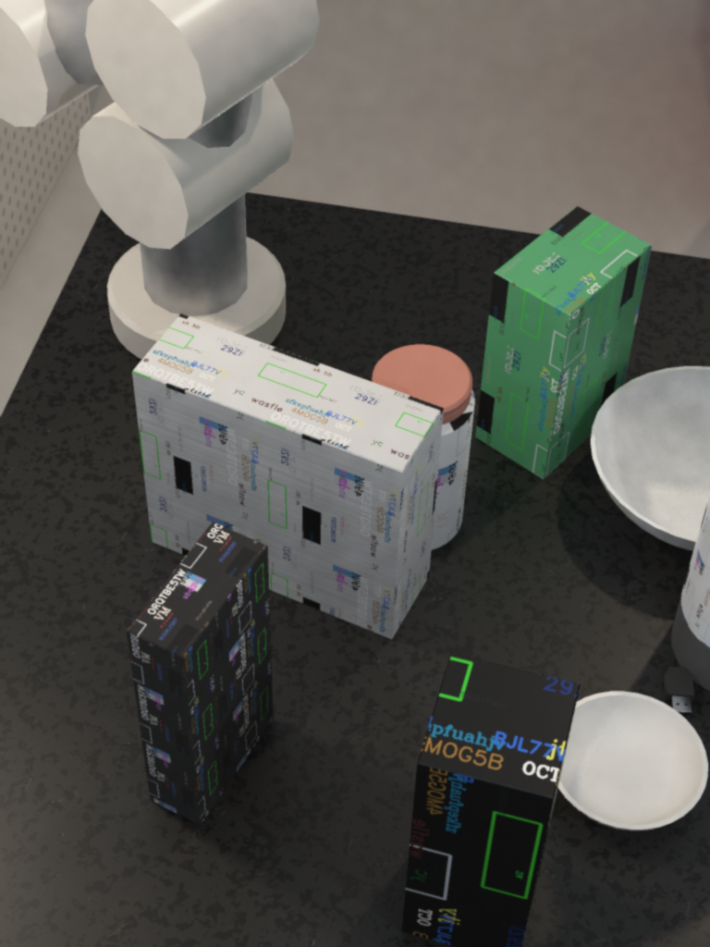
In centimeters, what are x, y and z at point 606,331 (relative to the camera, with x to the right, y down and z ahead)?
(17.5, -9.9, 112.6)

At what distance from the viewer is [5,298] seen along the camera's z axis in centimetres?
246.0

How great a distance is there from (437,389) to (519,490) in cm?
16.3

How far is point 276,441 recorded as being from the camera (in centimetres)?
99.0

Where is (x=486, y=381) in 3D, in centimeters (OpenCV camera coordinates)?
(9.4, -6.6, 115.8)

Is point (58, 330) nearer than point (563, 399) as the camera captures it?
No

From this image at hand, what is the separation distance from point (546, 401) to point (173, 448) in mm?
265

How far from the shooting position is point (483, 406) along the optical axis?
3.865 ft

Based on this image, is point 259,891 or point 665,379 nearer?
point 259,891

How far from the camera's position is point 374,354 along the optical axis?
1263 millimetres

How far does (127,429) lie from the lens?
1.21 m

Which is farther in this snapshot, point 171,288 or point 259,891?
point 171,288

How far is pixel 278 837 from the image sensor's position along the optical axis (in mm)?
982

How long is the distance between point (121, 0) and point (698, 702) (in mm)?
582

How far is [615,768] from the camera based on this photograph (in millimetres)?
1014

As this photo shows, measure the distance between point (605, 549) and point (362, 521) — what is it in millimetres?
217

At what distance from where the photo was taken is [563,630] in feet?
3.58
